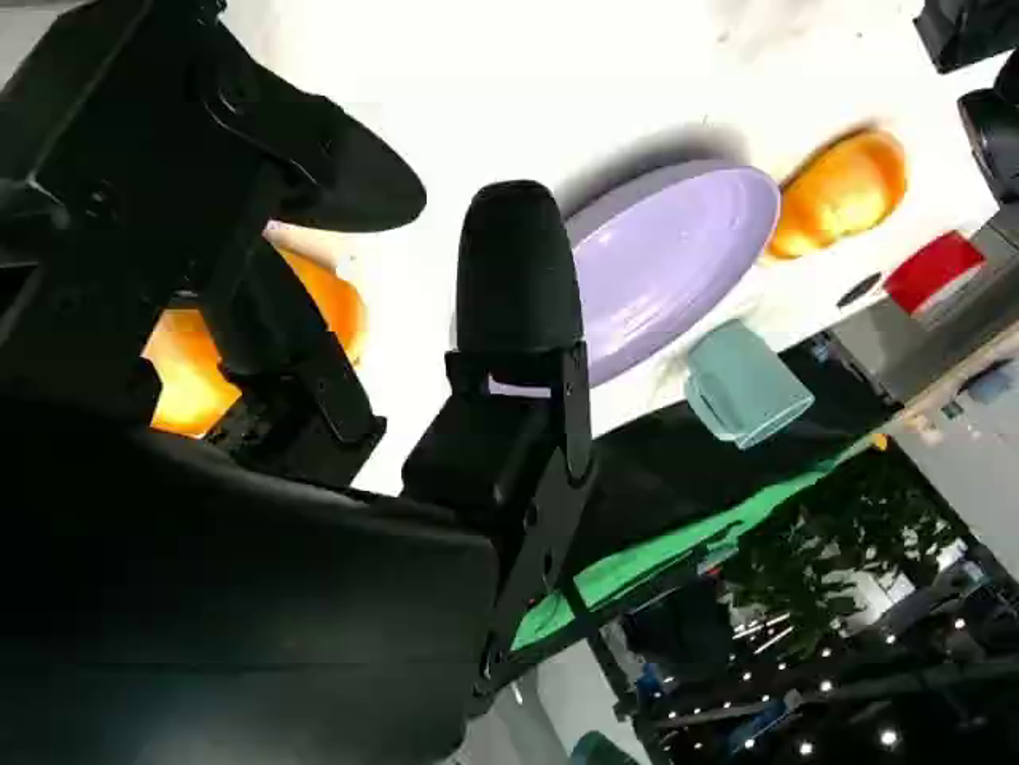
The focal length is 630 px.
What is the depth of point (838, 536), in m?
3.916
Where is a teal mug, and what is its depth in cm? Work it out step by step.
Pixel: (744, 394)
Edges: (702, 422), (776, 354)
Apparent span = sqrt((776 - 702)^2 + (422 - 354)^2) = 100 px
True span ≈ 8.7 cm
Distance from the camera = focal length * true span / apparent span = 630 * 8.7 / 100 = 54.8 cm
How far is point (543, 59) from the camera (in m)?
0.212
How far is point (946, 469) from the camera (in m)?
2.355
